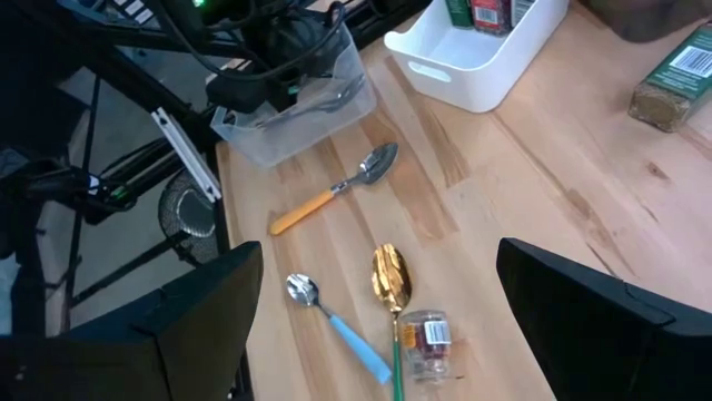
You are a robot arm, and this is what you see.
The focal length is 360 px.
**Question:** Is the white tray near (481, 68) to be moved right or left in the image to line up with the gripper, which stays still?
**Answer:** left

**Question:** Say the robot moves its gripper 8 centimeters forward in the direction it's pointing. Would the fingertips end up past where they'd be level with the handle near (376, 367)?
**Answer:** No.

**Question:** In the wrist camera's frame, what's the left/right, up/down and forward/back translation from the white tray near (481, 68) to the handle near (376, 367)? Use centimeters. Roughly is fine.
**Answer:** left 10 / down 28 / back 1

